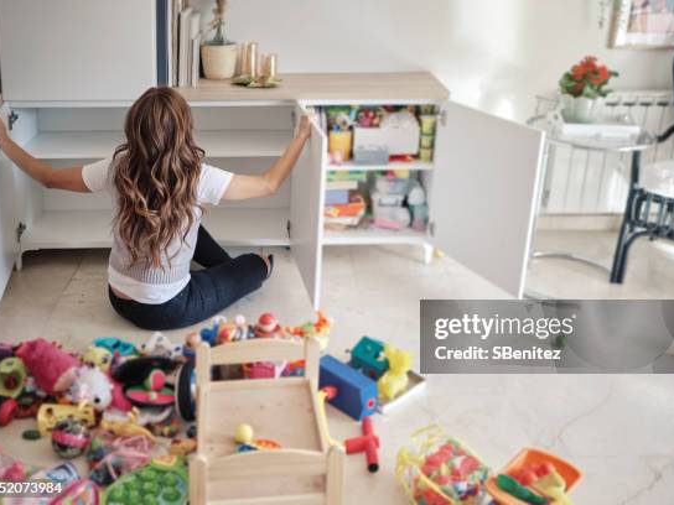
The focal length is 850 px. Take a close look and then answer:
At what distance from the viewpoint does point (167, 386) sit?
7.31ft

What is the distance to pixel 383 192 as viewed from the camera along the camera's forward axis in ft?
10.5

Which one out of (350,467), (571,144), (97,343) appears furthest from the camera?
(571,144)

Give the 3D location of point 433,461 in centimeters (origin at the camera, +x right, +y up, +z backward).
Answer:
(22, -48, -194)

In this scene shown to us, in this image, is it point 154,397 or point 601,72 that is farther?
point 601,72

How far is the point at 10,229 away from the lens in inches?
109

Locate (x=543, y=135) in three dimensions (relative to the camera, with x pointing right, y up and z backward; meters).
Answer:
(0.60, 0.34, -2.45)

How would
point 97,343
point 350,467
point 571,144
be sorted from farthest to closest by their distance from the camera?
point 571,144, point 97,343, point 350,467

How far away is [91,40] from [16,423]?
49.0 inches

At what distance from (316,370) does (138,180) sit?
2.59 feet

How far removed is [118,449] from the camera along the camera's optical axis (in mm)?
1987

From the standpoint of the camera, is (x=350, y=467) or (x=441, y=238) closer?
(x=350, y=467)

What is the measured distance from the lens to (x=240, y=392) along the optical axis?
75.2 inches

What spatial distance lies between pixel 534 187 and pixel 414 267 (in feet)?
2.46

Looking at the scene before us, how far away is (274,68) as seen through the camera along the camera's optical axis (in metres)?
3.05

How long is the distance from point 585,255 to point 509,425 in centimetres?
131

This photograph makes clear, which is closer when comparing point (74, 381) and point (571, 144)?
point (74, 381)

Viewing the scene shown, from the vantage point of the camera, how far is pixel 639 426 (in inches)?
87.9

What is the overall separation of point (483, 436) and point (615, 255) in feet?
4.08

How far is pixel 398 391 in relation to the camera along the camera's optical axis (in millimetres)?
2302

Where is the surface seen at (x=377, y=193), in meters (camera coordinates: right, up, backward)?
(0.15, 0.22, -3.20)

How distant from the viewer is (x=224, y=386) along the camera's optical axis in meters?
1.91

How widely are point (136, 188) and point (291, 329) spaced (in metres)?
0.59
